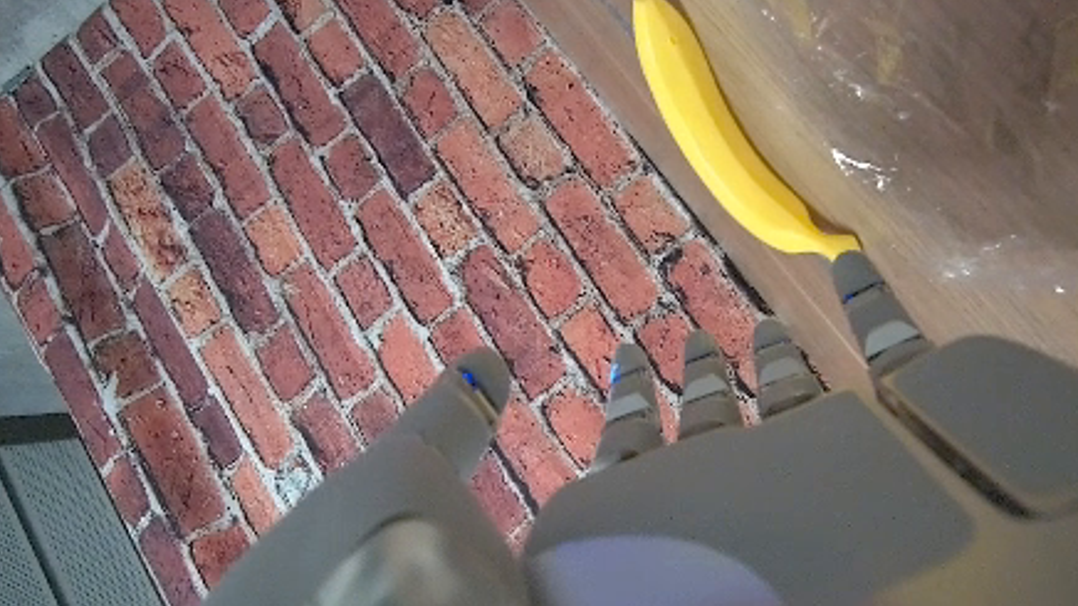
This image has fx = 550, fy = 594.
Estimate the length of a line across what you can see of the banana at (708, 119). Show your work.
True size ≈ 15.4 cm
Edges: (634, 23), (811, 252)
Size in the image = sqrt((811 - 634)^2 + (252 - 23)^2) = 289 px
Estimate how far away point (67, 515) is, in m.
1.339
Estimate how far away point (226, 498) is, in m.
0.727
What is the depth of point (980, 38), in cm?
14.3
